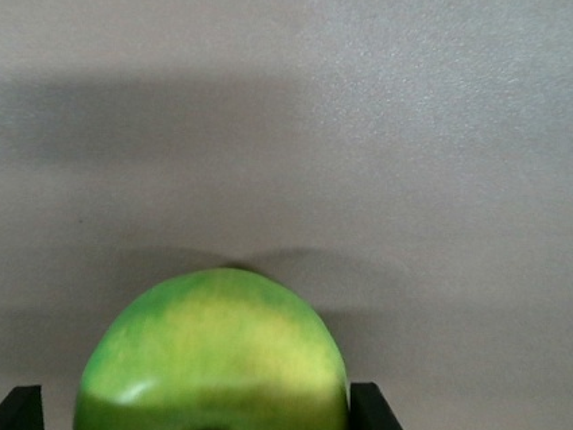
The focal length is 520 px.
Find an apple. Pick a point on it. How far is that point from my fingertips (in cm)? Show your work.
Where the fingertips would meet: at (196, 394), depth: about 16.4 cm
Apple: at (210, 403), depth: about 12.6 cm
Ahead = object depth - fingertip depth = 12.6 - 16.4 = -3.8 cm
Right of the fingertips: about 0.6 cm
Down from the fingertips: about -1.2 cm
Total distance = sqrt(ahead^2 + right^2 + down^2) = sqrt((-3.8)^2 + 0.6^2 + (-1.2)^2) = 4.0 cm
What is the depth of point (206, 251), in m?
0.185
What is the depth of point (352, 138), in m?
0.174
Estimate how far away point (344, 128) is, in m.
0.174
